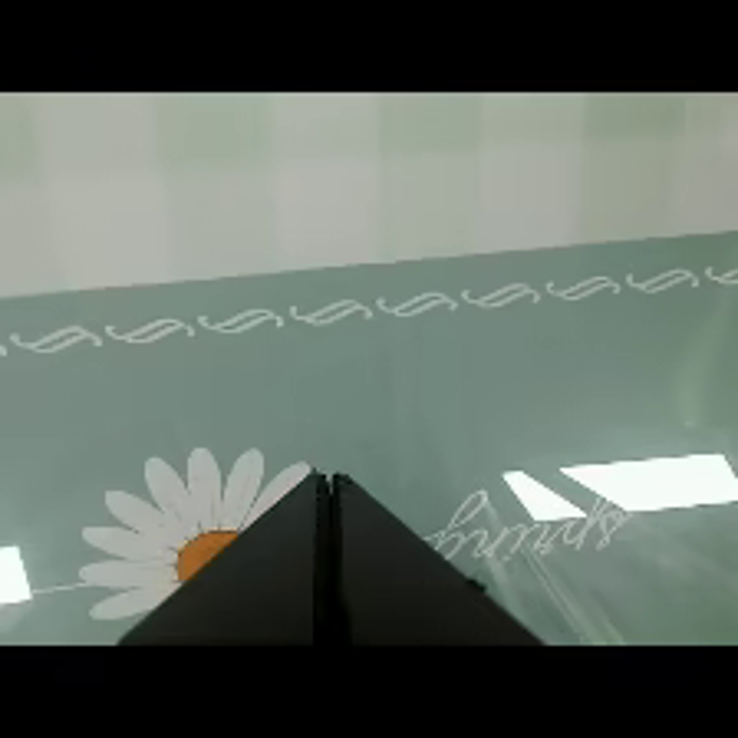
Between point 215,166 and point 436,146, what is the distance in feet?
0.267

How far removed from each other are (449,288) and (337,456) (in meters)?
0.085

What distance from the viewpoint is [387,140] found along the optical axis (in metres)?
0.289

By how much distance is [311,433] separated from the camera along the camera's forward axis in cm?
32.9

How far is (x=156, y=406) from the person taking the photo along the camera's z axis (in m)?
0.313

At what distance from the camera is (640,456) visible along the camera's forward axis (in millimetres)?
361

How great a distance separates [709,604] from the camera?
405mm

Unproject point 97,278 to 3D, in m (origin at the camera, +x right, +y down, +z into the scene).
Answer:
(-0.091, -0.038, 0.291)

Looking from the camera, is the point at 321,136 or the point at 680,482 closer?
the point at 321,136

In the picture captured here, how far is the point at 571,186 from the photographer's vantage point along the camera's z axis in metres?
0.307

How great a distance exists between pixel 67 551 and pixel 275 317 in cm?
13.4

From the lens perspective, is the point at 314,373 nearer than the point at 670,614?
Yes

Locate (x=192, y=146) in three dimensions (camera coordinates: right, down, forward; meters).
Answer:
(-0.053, -0.083, 0.279)

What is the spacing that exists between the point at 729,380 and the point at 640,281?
0.069 metres

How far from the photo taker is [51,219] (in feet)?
0.920

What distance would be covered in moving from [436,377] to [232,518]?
10.6cm

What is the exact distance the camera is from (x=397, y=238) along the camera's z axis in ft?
0.997

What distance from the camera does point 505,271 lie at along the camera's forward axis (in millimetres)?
316

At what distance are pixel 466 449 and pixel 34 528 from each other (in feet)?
0.604

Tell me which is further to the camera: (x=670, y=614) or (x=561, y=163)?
(x=670, y=614)

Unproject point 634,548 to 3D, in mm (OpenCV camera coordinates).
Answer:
(140, 81, 382)
